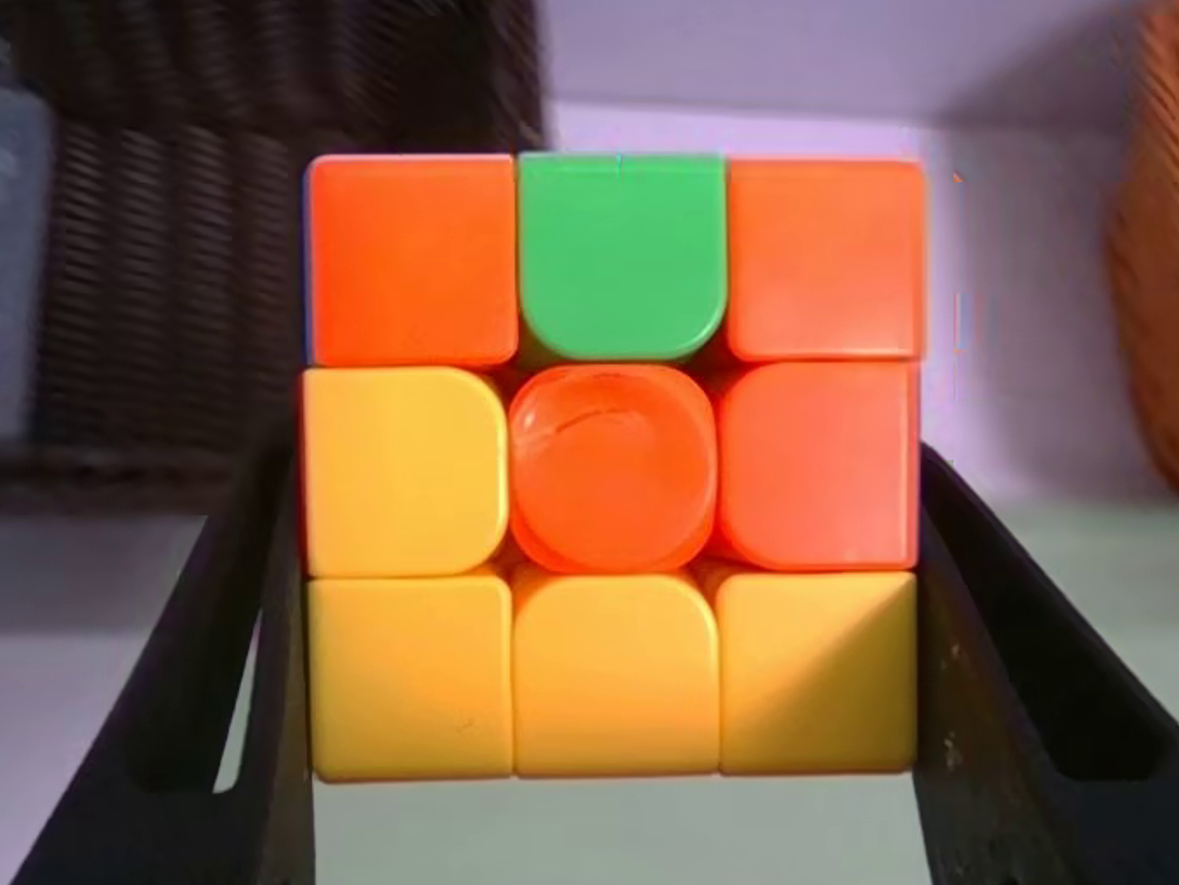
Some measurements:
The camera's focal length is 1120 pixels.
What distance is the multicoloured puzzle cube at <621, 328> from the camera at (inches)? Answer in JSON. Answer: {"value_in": 4.4}
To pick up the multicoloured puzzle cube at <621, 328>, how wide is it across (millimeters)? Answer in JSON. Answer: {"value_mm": 62}
